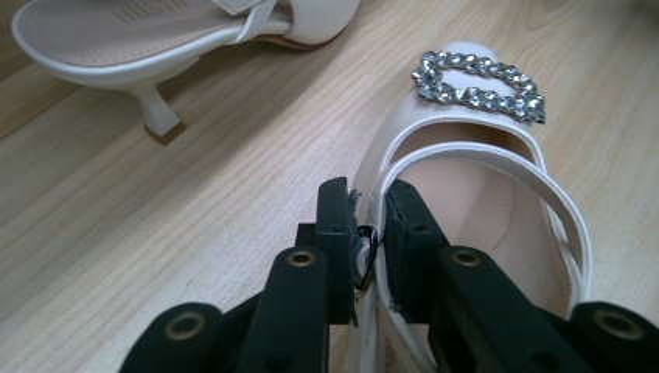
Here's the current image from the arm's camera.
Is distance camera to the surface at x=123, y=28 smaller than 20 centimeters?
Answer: yes
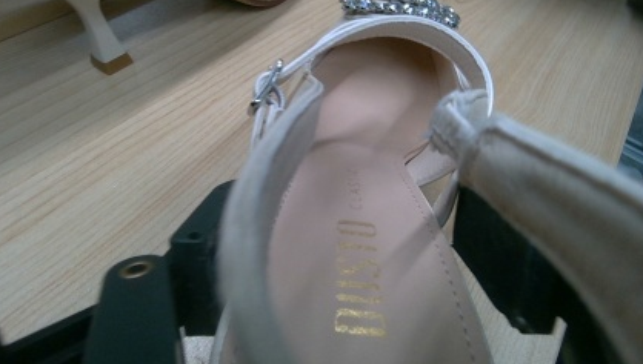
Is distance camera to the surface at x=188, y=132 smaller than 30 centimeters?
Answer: yes
